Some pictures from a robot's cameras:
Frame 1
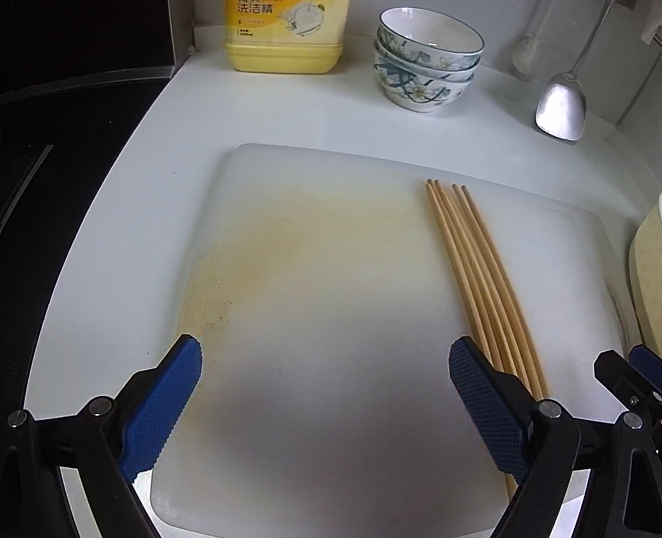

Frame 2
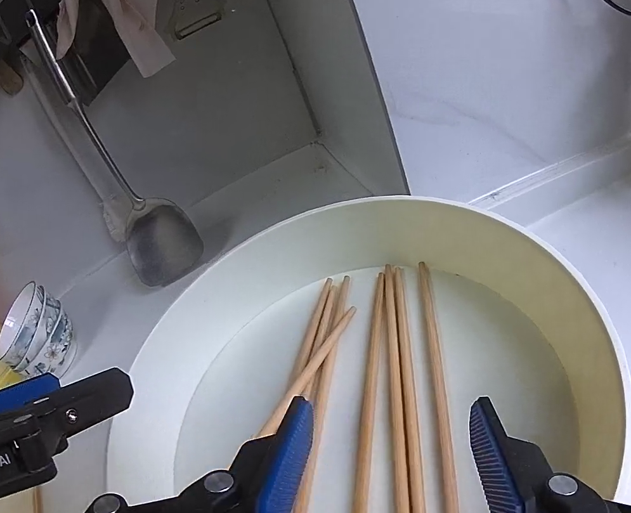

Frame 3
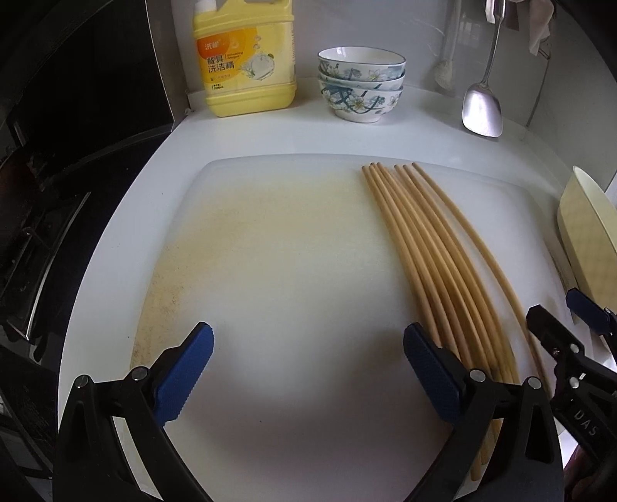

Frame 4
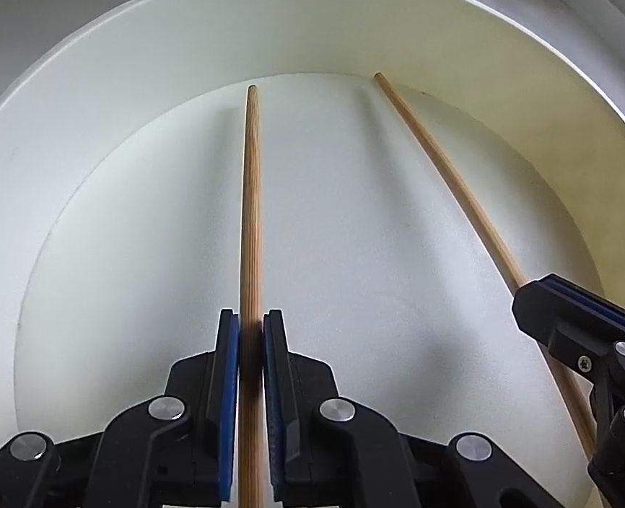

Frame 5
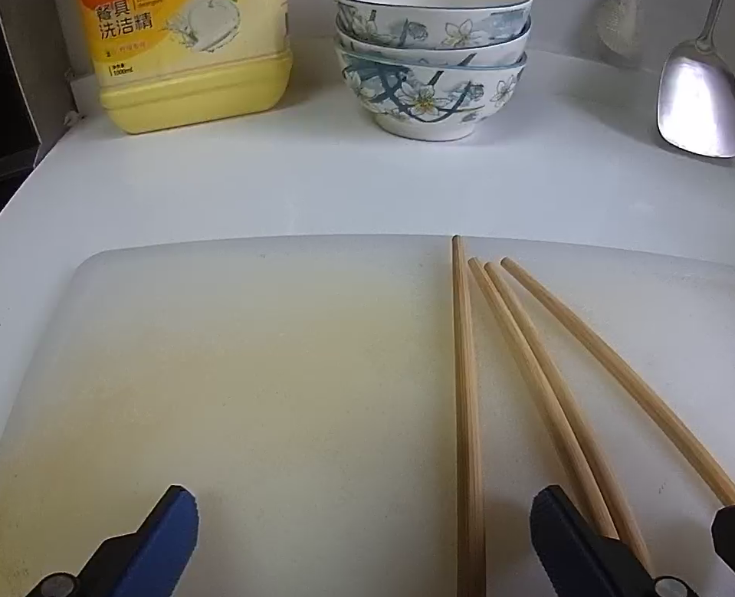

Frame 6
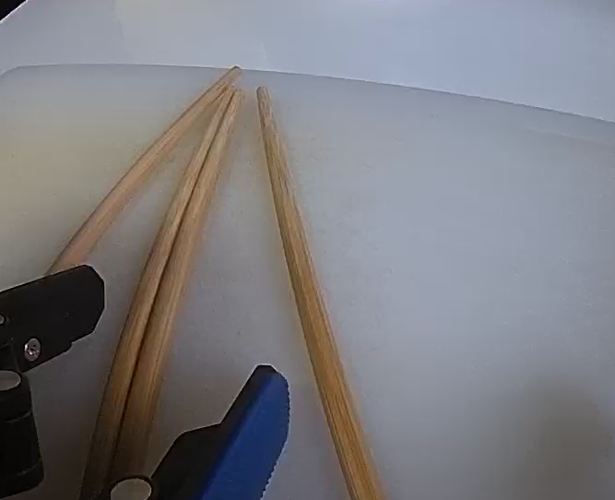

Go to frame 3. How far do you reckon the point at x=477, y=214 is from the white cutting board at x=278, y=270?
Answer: About 17.4 cm, straight-line.
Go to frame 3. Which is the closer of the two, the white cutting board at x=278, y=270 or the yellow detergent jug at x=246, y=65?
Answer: The white cutting board, I think.
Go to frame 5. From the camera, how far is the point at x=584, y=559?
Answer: I'd say 7.3 cm.
